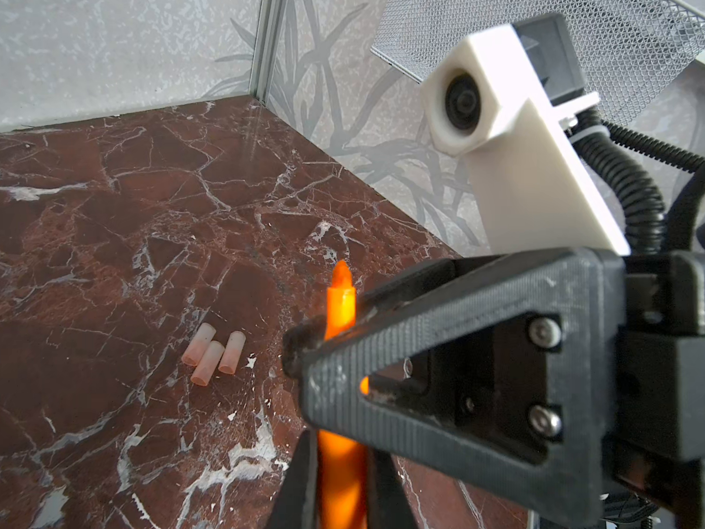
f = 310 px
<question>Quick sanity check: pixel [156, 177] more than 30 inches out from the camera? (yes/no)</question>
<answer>no</answer>
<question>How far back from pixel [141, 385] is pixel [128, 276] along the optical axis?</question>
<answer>2.1 inches more distance.</answer>
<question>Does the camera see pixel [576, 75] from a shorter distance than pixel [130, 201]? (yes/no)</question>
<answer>yes</answer>
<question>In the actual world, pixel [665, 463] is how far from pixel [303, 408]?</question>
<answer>Around 3.6 inches.</answer>
